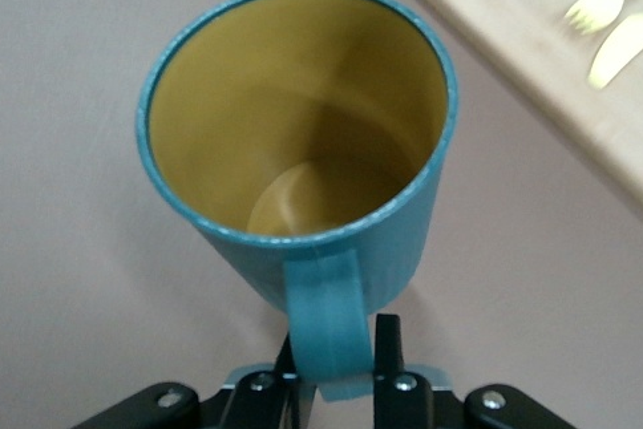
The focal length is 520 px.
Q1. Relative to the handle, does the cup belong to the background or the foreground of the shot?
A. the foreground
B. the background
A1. B.

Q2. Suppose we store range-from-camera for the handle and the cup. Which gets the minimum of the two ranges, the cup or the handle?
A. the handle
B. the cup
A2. A.

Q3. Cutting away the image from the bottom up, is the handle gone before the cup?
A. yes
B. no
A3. A.

